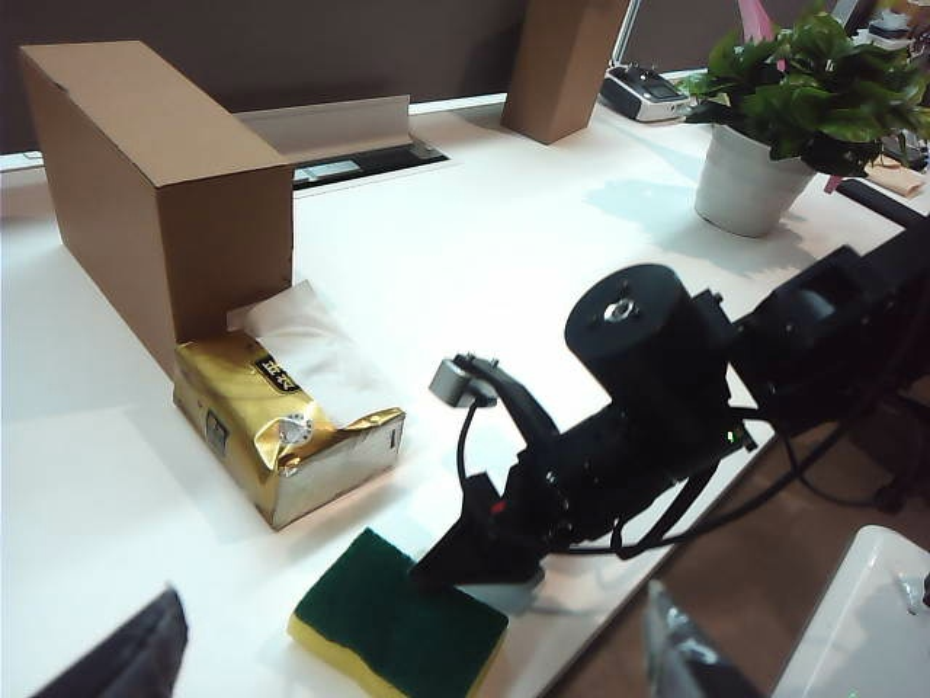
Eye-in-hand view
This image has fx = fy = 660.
Prompt: Would the hand remain short of the sponge at [395, 631] following a 30 cm forward move along its axis?
a. Yes b. No
Response: b.

Prompt: Would the hand remain short of the cardboard box at [153, 188] following a 69 cm forward move along its axis?
a. No b. Yes
Response: a.

Prompt: Would the hand remain short of the tissue pack at [284, 438] following a 40 cm forward move along its axis?
a. No b. Yes
Response: a.

Prompt: Looking at the gripper, is the tissue pack at [284, 438] off to its left or its right?
a. right b. left
Response: b.

